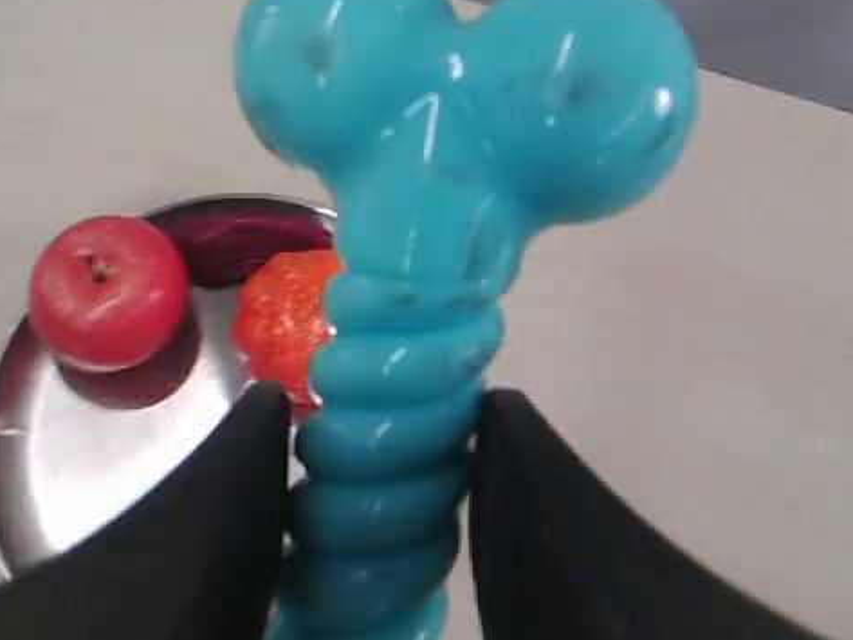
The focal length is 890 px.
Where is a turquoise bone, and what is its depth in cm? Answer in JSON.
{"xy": [410, 336], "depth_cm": 11.0}
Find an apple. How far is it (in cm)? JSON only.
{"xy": [107, 292], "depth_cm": 44.6}
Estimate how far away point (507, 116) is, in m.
0.107
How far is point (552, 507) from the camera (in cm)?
8.6
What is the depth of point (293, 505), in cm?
11.3
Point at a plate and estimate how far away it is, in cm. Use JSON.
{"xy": [89, 455], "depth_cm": 47.8}
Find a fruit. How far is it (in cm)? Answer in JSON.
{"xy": [284, 321], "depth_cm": 45.7}
